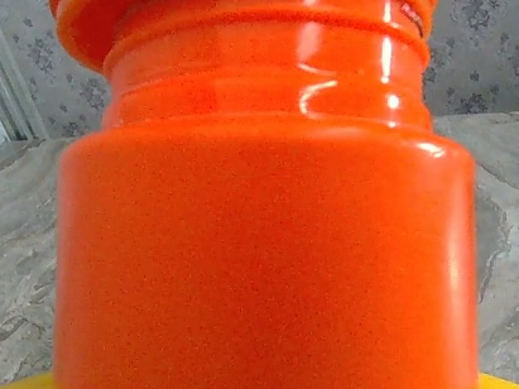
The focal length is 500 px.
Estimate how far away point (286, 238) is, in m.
0.043
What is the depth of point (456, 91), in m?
0.633
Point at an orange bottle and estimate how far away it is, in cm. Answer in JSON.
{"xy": [267, 322], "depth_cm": 4.3}
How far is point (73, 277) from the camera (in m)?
0.050
